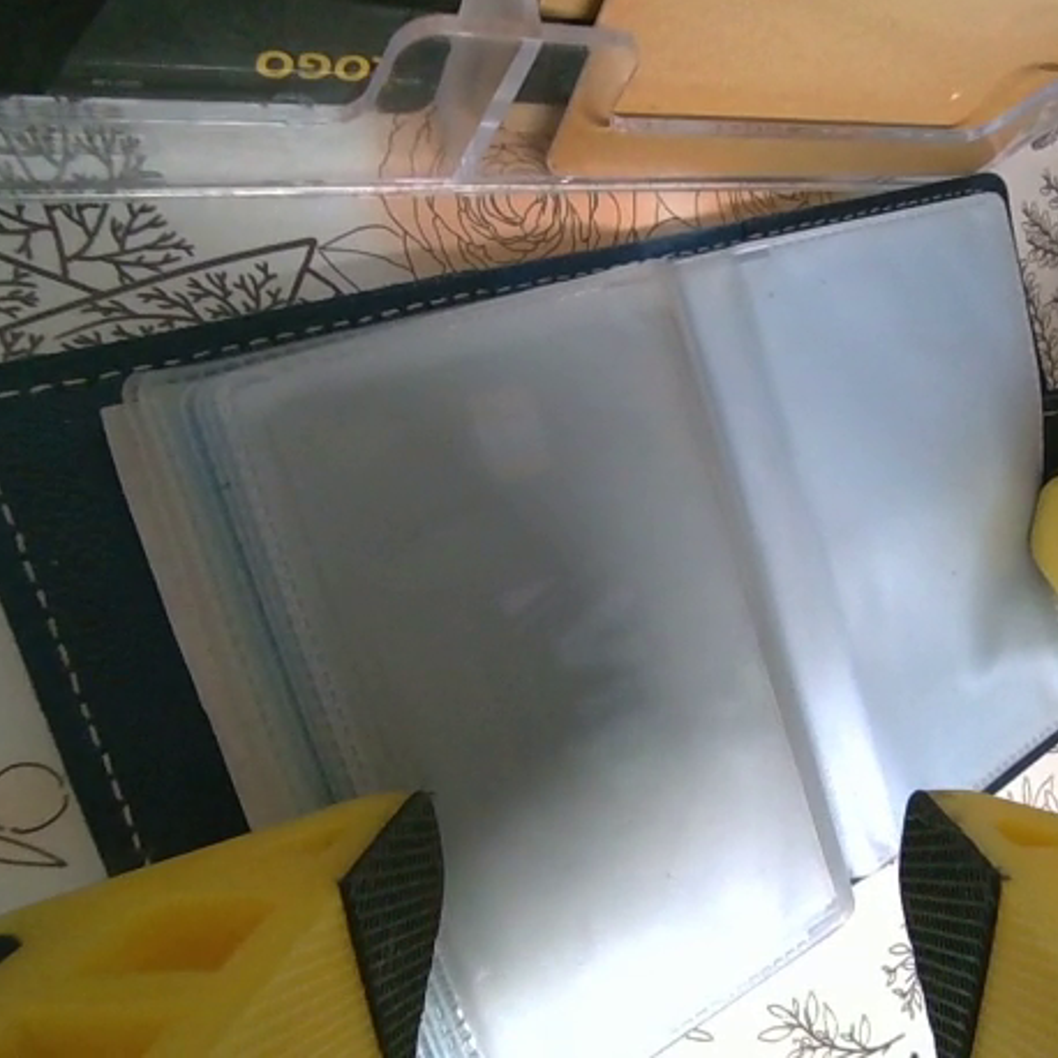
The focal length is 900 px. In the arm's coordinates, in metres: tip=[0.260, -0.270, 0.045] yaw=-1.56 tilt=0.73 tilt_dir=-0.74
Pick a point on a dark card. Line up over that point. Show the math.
Dark card: pixel (162, 42)
Going straight down, the gripper lands at: (597, 798)
Offset right in the picture ≈ -0.047 m
Offset up in the picture ≈ 0.082 m
Picture right, in the arm's axes = (cos(yaw), sin(yaw)) = (cos(-1.56), sin(-1.56)) = (0.011, -1.000)
Picture up, in the arm's axes = (-sin(yaw), cos(yaw)) = (1.000, 0.011)
Move = offset right × picture right + offset up × picture up = -0.047 × (0.011, -1.000) + 0.082 × (1.000, 0.011) = (0.081, 0.048) m
New position = tip + move = (0.260, -0.270) + (0.081, 0.048) = (0.341, -0.222) m
Distance to move = √(0.081² + 0.048²) = 0.094 m
Lined up to begin with (within 0.02 m)? 0.094 ≥ 0.02, so no
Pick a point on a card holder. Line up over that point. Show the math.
Card holder: pixel (45, 553)
Going straight down, the gripper lands at: (597, 798)
Offset right in the picture ≈ -0.057 m
Offset up in the picture ≈ 0.031 m
Picture right, in the arm's axes = (cos(yaw), sin(yaw)) = (cos(-1.56), sin(-1.56)) = (0.011, -1.000)
Picture up, in the arm's axes = (-sin(yaw), cos(yaw)) = (1.000, 0.011)
Move = offset right × picture right + offset up × picture up = -0.057 × (0.011, -1.000) + 0.031 × (1.000, 0.011) = (0.030, 0.057) m
New position = tip + move = (0.260, -0.270) + (0.030, 0.057) = (0.290, -0.213) m
Distance to move = √(0.030² + 0.057²) = 0.064 m
Lined up to begin with (within 0.02 m)? 0.064 ≥ 0.02, so no
